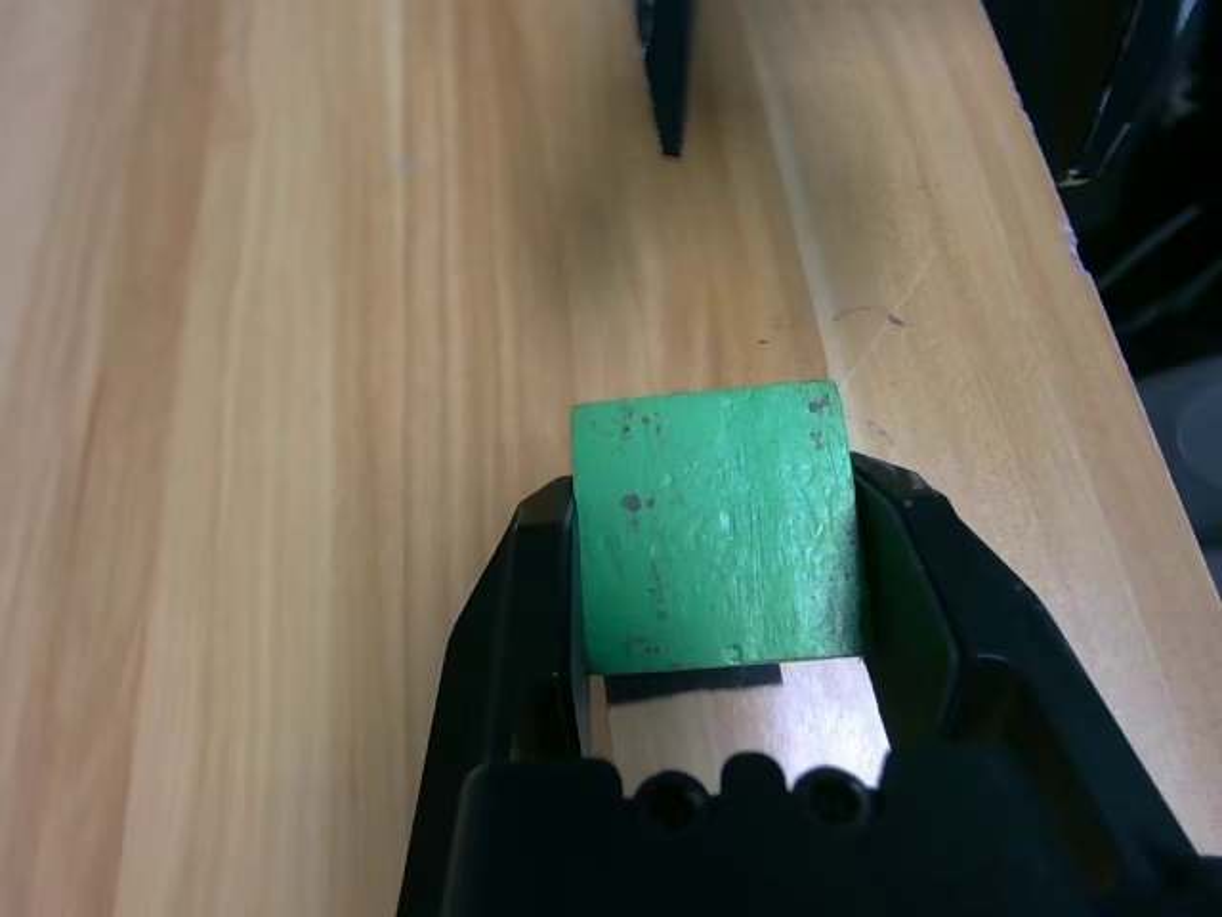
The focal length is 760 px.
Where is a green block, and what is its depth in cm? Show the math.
Position in the image: (715, 495)
Opposite edges: (706, 392), (727, 666)
Size in pixels = √((727 − 706)² + (666 − 392)²) = 275 px
True size ≈ 4.3 cm
Depth = focal length × true size / size in pixels = 760 × 4.3 / 275 = 11.9 cm
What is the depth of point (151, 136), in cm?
27.3
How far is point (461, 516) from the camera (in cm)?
22.5
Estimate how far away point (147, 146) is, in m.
0.272
